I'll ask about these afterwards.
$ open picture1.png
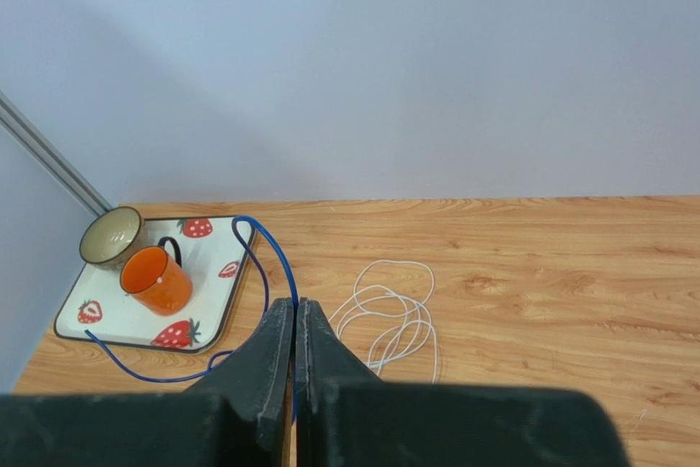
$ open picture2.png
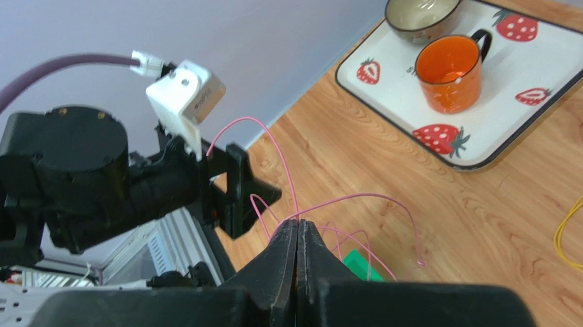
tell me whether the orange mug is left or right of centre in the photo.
right

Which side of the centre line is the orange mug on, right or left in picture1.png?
left

